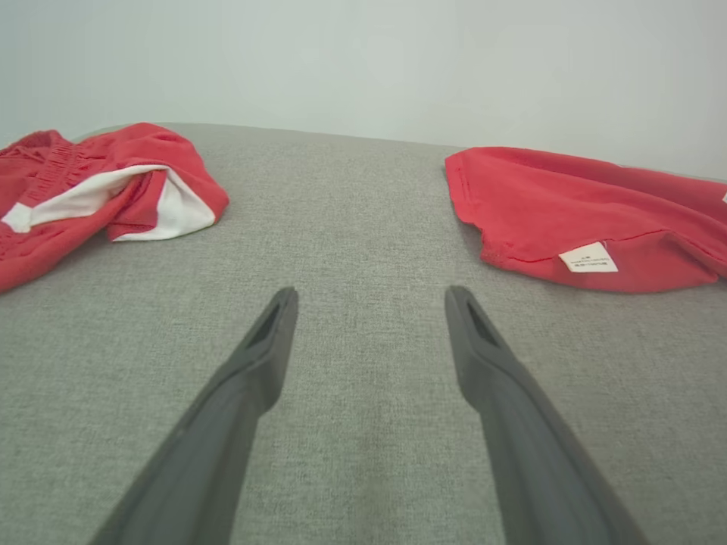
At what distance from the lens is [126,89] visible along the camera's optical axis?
569mm

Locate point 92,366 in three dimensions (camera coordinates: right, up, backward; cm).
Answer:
(-13.5, -4.7, -17.7)

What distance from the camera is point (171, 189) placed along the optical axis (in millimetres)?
240

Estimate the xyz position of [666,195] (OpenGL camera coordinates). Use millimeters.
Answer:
(236, 60, -279)

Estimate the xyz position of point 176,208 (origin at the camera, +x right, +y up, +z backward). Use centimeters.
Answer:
(-12.2, 4.2, -24.1)

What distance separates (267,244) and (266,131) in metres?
0.239

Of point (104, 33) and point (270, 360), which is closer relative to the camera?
point (270, 360)

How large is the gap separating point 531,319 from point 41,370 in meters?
0.266

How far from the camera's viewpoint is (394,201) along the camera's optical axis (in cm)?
30.4

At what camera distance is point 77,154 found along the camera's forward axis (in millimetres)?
276

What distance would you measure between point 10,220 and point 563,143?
0.737 meters

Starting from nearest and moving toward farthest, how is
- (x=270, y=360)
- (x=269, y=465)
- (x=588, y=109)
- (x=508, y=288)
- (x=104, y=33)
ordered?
(x=270, y=360) → (x=269, y=465) → (x=508, y=288) → (x=104, y=33) → (x=588, y=109)

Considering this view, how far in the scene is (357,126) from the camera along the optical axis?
616 mm

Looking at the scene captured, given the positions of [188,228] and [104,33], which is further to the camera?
[104,33]

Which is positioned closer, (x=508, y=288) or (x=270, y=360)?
(x=270, y=360)

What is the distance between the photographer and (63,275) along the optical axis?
0.216 m

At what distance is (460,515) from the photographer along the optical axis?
15.0 cm

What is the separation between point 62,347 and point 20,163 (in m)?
0.165

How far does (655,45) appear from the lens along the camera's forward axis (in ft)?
1.839

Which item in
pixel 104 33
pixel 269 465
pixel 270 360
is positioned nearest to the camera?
pixel 270 360

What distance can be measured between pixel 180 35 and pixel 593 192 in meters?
0.581

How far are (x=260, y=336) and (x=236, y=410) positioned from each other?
2.3 cm

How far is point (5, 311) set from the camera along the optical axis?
19.5cm
